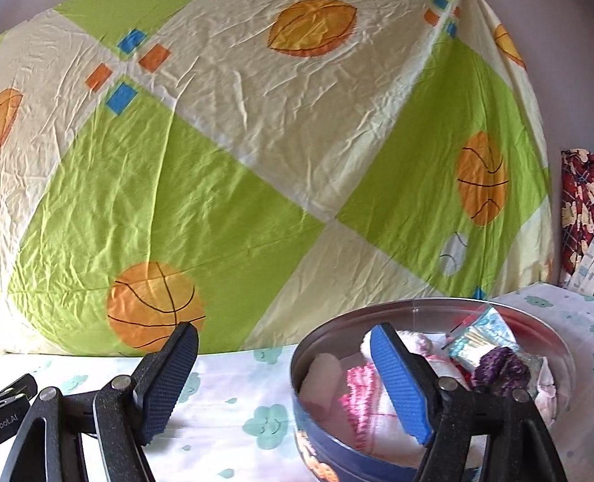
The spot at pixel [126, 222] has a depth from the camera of 305 millimeters.
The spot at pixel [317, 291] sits 390 millimeters from the camera.
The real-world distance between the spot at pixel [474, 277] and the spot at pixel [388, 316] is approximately 215 millimeters.
